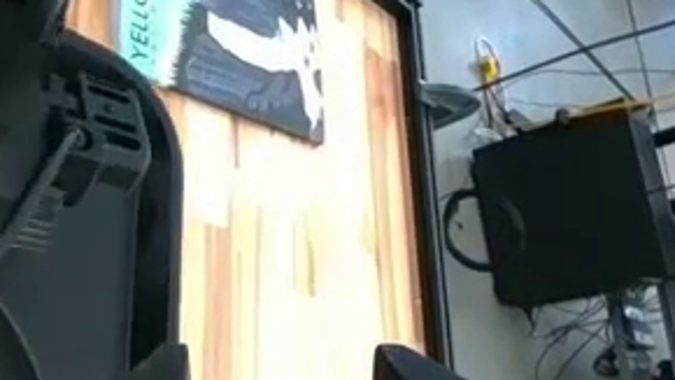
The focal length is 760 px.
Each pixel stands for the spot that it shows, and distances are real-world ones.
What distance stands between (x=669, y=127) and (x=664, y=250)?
4.824 ft

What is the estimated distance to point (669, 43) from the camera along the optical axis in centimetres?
542.1

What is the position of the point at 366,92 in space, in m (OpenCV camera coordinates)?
(0.024, -0.093, 0.744)

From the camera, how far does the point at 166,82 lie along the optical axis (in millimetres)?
513

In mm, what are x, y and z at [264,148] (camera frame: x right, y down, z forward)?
(-60, -32, 593)

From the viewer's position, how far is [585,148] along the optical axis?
2.562 meters

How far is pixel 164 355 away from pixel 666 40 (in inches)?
229.31

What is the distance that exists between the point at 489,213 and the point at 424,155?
1.974 metres

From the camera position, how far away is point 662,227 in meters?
2.490

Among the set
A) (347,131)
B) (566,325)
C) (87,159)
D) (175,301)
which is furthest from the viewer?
(566,325)

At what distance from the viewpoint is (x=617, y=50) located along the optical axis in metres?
4.809

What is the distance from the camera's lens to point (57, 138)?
25.2 centimetres

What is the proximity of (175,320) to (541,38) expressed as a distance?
3.732 meters

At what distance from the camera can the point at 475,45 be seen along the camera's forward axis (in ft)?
10.660

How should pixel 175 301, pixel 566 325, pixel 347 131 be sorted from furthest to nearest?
1. pixel 566 325
2. pixel 347 131
3. pixel 175 301

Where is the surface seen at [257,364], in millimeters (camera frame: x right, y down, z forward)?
(-56, 121, 511)

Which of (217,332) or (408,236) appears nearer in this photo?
(217,332)

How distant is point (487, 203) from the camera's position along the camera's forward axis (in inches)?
106.77

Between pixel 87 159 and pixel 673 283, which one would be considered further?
pixel 673 283

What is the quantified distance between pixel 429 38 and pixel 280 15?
230.8 centimetres

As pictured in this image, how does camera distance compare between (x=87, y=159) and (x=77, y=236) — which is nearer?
(x=87, y=159)

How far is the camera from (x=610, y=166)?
99.07 inches

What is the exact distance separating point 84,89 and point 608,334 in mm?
2946
